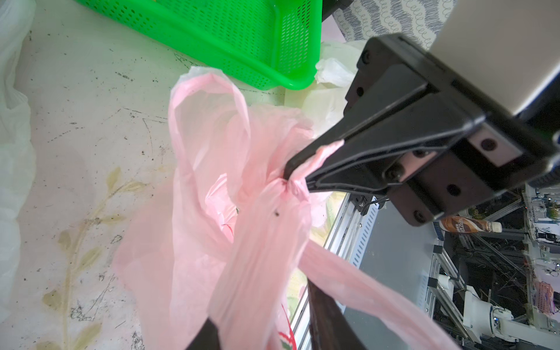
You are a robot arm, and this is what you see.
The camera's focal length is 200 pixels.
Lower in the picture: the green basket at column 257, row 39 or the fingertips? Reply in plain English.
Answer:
The fingertips are lower in the picture.
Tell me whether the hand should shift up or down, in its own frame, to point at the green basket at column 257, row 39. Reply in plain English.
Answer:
For pointing at the green basket at column 257, row 39, the required vertical shift in the tool frame is up.
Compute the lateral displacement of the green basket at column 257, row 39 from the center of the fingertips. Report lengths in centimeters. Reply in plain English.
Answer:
The horizontal offset in the image from the tool tip to the green basket is 3.5 cm left.
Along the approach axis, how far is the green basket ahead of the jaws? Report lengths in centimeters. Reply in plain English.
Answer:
To be level with the green basket, the gripper must still advance 39.3 cm.
